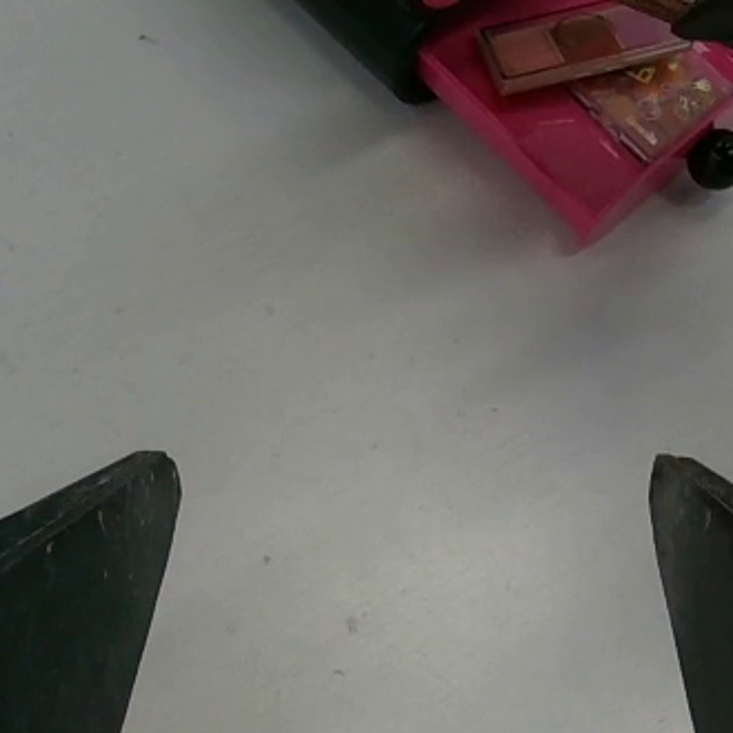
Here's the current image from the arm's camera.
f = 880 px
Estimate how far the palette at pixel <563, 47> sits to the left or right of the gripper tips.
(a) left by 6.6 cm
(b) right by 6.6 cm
b
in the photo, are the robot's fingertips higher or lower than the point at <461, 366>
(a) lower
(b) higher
a
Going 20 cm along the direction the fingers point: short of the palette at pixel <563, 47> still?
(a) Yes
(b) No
a
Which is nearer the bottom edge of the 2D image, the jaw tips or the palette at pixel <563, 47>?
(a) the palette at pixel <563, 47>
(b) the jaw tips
b
